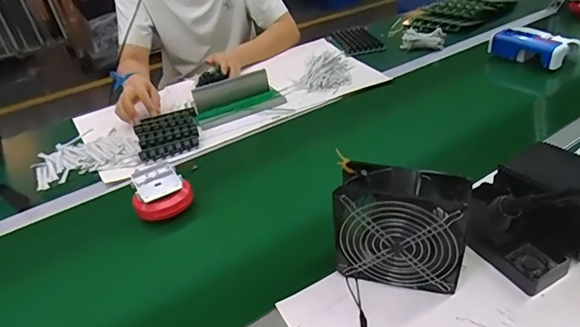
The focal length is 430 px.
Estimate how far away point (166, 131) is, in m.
0.871
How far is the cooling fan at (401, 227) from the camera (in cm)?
52.9
